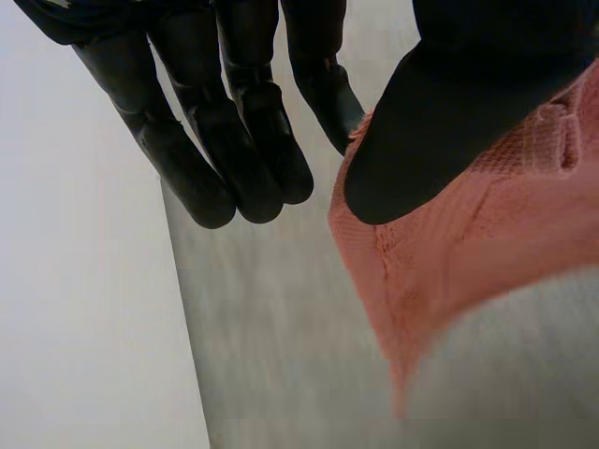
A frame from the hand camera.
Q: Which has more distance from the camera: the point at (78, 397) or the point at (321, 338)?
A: the point at (321, 338)
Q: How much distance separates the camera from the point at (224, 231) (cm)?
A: 55.5 cm
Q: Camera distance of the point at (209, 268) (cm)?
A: 55.1 cm
